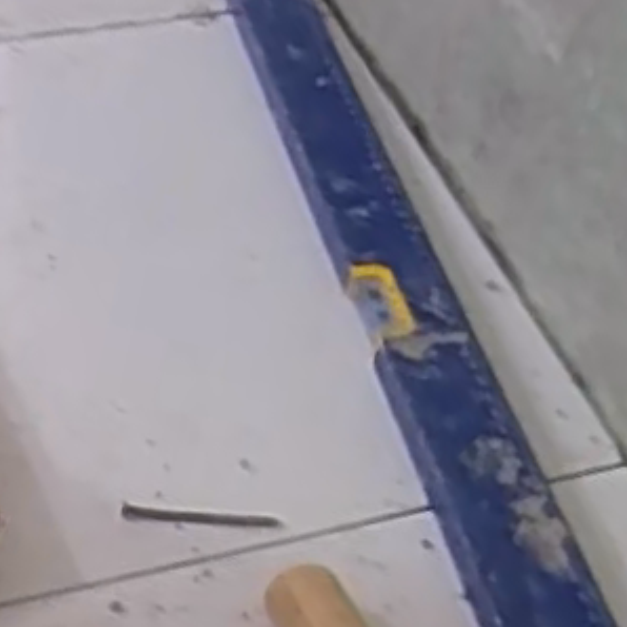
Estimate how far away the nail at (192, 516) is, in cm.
58.4
